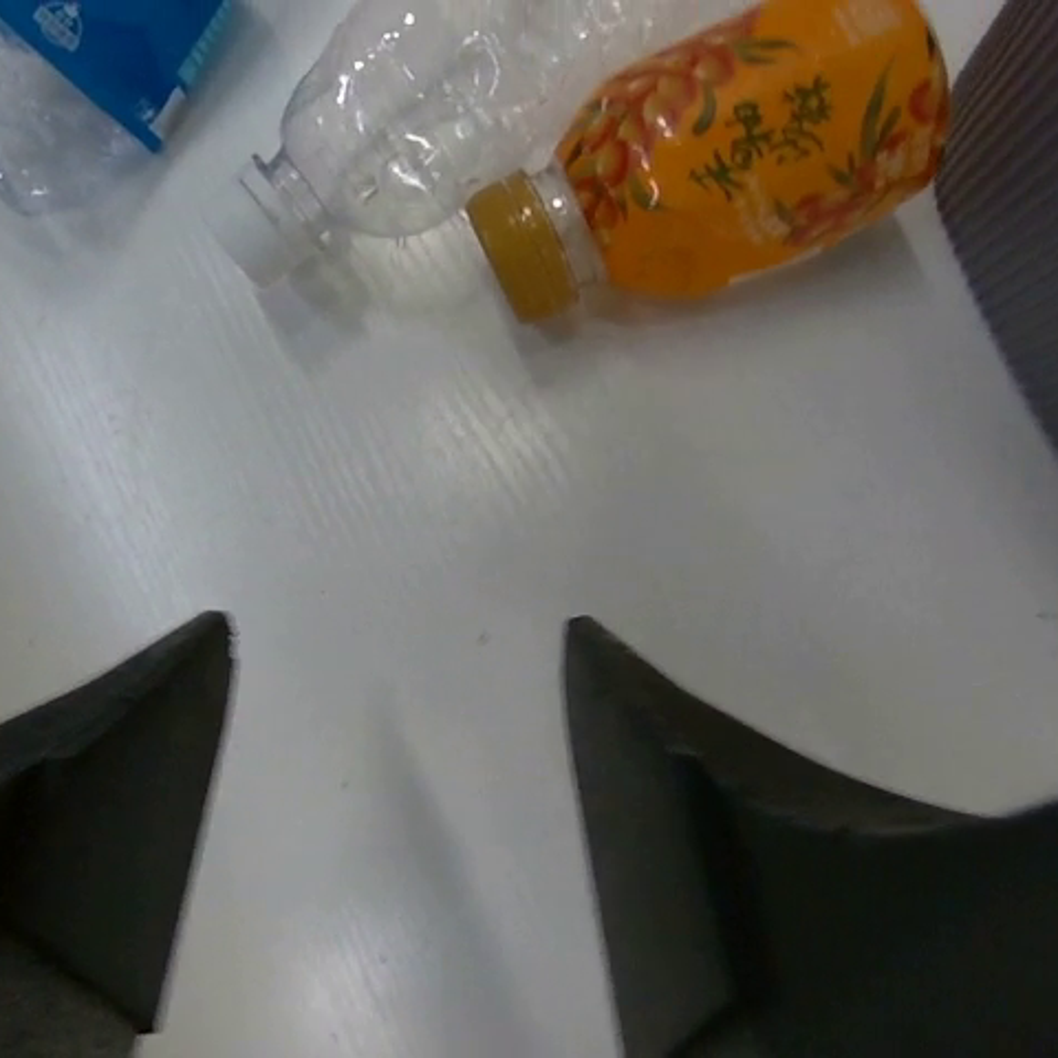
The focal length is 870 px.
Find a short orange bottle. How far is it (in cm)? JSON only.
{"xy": [728, 155], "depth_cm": 21.0}
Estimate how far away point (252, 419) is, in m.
0.281
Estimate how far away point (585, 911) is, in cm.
25.6
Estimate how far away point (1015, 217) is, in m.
0.221
